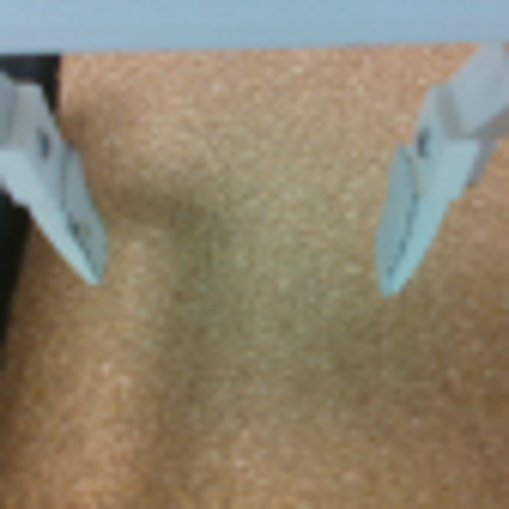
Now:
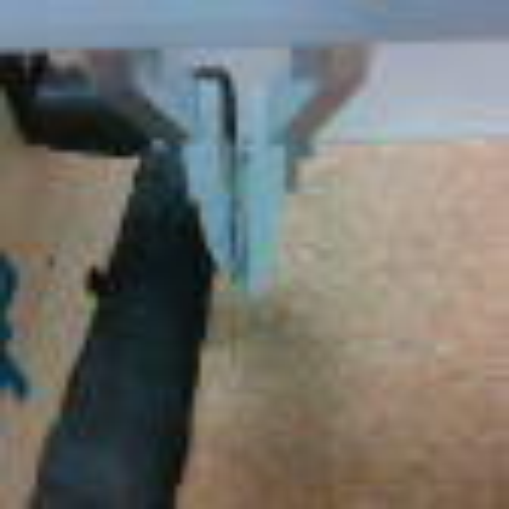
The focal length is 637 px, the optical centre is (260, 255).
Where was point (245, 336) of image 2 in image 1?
out of view
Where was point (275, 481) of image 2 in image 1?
out of view
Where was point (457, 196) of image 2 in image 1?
[127, 73]
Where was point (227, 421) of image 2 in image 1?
out of view
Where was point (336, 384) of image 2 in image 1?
out of view
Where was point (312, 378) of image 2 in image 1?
out of view
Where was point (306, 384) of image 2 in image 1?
out of view
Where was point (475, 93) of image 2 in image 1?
out of view
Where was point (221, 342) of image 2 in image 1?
out of view
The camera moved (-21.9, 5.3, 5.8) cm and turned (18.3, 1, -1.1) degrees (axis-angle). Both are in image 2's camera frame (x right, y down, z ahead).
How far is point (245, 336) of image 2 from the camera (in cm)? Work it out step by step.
Match in image 1: out of view, so can't triangulate
Depth by eye ≈ 33.8 cm
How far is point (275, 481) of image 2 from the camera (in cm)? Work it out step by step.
Match in image 1: out of view, so can't triangulate
Depth by eye ≈ 28.5 cm
